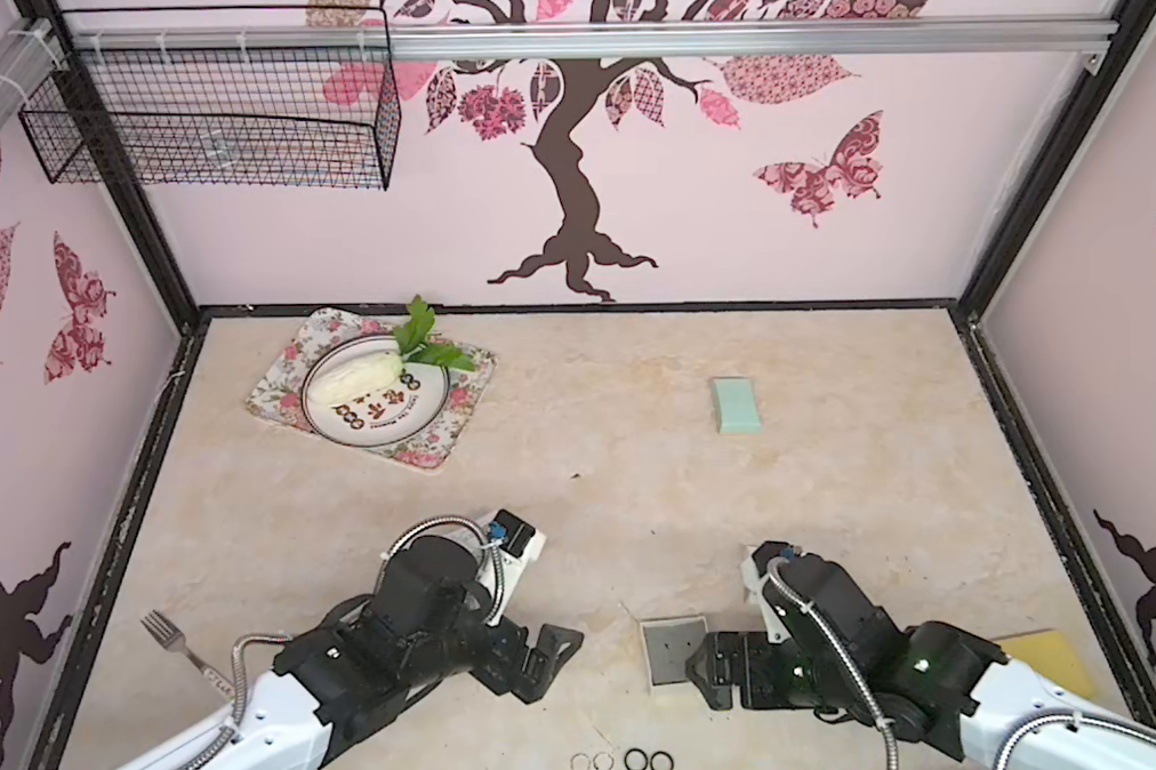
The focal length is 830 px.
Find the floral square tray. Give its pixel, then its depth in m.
(345, 377), 1.082 m
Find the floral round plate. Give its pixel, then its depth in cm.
(362, 392), 109.7 cm
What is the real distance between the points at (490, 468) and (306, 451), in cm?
24.2
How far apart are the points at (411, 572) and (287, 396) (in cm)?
59.1
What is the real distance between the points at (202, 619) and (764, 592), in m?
0.63
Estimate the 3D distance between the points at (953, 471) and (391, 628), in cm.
76.7
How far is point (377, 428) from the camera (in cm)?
108.1
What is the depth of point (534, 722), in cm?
85.4
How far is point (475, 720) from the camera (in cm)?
85.9
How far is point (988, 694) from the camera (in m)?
0.56
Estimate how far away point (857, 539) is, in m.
0.99
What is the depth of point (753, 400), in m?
1.09
